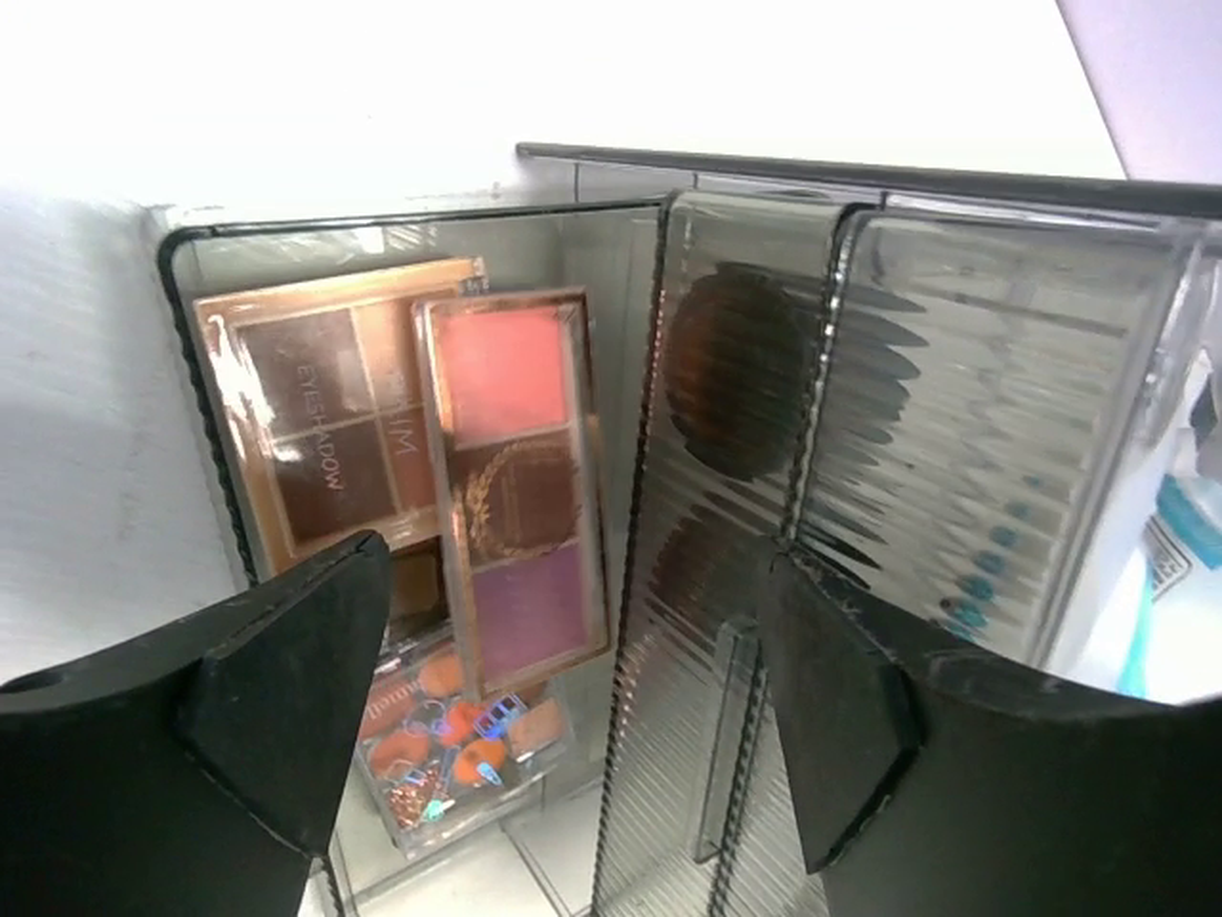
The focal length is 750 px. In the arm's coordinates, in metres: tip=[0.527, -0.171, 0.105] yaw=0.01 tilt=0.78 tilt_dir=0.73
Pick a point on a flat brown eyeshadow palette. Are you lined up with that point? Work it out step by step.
Flat brown eyeshadow palette: at (325, 432)
Where the gripper would land if lowered straight down: (462, 474)
Offset right in the picture ~ -0.027 m
Offset up in the picture ~ 0.012 m
Picture right, in the arm's axes = (cos(yaw), sin(yaw)) = (cos(0.01), sin(0.01)) = (1.000, 0.010)
Picture up, in the arm's axes = (-sin(yaw), cos(yaw)) = (-0.010, 1.000)
Move = offset right * picture right + offset up * picture up = -0.027 * (1.000, 0.010) + 0.012 * (-0.010, 1.000) = (-0.027, 0.012) m
Target = tip + move = (0.527, -0.171) + (-0.027, 0.012) = (0.500, -0.159) m
Length of the move = sqrt((-0.027)**2 + 0.012**2) = 0.030 m
Lined up (within 0.02 m)? 0.030 >= 0.02, so no
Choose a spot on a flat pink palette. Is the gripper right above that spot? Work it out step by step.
Flat pink palette: at (512, 488)
Where the gripper would land if lowered straight down: (462, 474)
Offset right in the picture ~ 0.012 m
Offset up in the picture ~ -0.006 m
Picture right, in the arm's axes = (cos(yaw), sin(yaw)) = (cos(0.01), sin(0.01)) = (1.000, 0.010)
Picture up, in the arm's axes = (-sin(yaw), cos(yaw)) = (-0.010, 1.000)
Move = offset right * picture right + offset up * picture up = 0.012 * (1.000, 0.010) + (-0.006) * (-0.010, 1.000) = (0.012, -0.006) m
Target = tip + move = (0.527, -0.171) + (0.012, -0.006) = (0.539, -0.177) m
Length of the move = sqrt(0.012**2 + (-0.006)**2) = 0.013 m
Lined up (within 0.02 m)? 0.013 < 0.02, so yes
